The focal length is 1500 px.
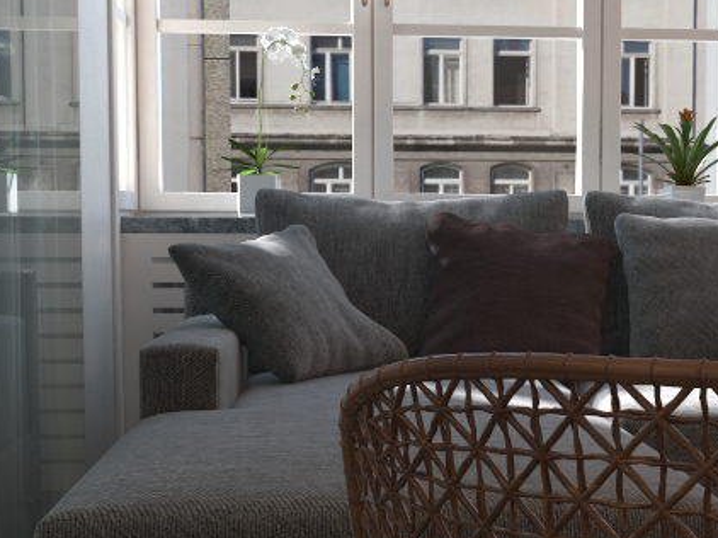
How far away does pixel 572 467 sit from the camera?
2226 millimetres

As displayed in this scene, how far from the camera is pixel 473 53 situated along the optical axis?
59451 mm

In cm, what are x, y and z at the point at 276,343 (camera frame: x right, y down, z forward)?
(-18, 17, 339)

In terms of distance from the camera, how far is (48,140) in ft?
10.5

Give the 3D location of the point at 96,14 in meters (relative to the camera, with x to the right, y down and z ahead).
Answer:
(-0.64, -0.62, 3.83)

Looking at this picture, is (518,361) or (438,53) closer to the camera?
(518,361)

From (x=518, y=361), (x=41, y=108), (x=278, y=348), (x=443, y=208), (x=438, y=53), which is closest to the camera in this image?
(x=518, y=361)

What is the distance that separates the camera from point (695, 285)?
3.71m

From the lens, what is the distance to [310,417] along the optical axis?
108 inches

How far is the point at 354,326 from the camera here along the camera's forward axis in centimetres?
360

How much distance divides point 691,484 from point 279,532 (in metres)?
1.25

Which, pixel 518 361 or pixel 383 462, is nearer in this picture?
pixel 518 361

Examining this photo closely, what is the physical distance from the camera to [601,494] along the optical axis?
6.86 feet

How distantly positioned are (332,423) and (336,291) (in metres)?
1.01

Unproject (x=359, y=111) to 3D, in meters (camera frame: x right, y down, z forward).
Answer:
(0.01, -0.47, 4.52)

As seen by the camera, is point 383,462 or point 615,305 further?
point 615,305

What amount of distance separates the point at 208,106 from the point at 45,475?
5889 centimetres

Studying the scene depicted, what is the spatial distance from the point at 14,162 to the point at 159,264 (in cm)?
137

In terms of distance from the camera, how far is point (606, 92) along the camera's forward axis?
453cm

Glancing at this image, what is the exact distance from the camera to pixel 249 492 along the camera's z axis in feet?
6.92

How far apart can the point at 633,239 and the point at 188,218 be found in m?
1.24

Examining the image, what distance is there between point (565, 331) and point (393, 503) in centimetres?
266

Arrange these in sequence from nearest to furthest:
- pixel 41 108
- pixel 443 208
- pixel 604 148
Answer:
pixel 41 108, pixel 443 208, pixel 604 148
